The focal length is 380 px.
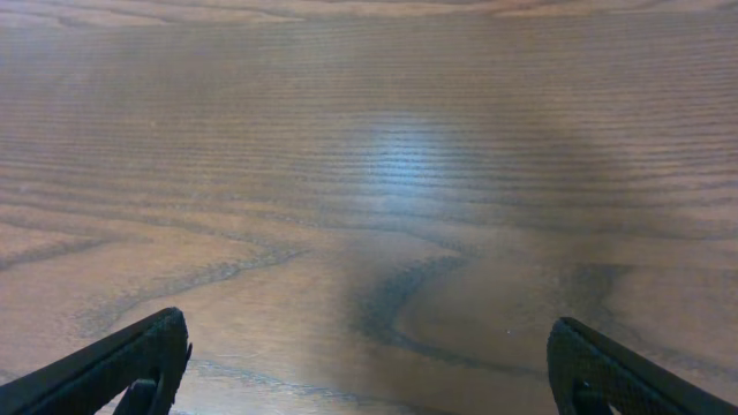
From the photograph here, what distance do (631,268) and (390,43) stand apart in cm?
19.5

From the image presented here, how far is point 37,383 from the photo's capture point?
5.9 centimetres

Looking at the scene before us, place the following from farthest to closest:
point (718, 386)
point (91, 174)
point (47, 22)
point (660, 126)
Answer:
point (47, 22)
point (91, 174)
point (660, 126)
point (718, 386)

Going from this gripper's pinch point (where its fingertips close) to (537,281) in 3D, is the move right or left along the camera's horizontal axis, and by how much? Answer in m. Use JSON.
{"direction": "right", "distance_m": 0.081}

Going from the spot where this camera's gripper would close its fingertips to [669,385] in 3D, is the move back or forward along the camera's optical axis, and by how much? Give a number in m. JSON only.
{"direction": "back", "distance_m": 0.034}

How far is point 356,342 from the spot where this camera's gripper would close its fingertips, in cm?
8.0

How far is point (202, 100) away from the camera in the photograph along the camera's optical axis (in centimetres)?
24.7

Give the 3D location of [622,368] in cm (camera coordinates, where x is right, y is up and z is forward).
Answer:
(4.7, -3.0, 6.8)

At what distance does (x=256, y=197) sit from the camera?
0.21 meters

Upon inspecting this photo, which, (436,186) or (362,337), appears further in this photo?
(436,186)

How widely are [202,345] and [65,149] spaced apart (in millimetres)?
167

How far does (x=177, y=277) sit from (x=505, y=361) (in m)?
0.16

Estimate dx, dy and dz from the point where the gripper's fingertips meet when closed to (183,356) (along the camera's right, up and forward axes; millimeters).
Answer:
(-46, -4, 0)

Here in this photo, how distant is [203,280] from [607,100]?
247 mm

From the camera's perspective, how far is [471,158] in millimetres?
208

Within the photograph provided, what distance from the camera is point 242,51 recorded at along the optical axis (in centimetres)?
26.5

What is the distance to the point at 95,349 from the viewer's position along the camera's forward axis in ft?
0.23

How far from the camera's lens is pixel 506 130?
215 mm

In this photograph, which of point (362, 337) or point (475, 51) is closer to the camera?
point (362, 337)

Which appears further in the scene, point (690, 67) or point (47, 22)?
point (47, 22)

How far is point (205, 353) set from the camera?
17.4cm

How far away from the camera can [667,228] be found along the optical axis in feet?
0.59

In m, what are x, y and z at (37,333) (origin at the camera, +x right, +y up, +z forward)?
(-0.164, -0.064, 0.185)

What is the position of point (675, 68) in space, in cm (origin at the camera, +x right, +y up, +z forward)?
(18.7, 8.3, 22.4)

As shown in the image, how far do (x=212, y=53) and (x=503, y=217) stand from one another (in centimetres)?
22.7

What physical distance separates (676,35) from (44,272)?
1.312ft

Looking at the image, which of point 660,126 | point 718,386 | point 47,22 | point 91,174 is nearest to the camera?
point 718,386
